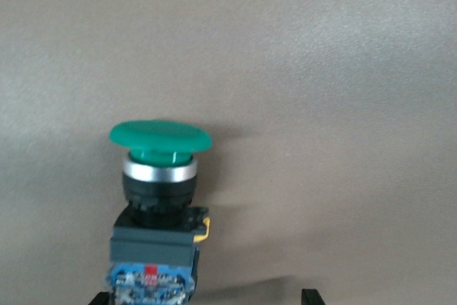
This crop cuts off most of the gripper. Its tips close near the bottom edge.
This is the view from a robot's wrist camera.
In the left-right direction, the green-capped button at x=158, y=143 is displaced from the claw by 16 millimetres left.
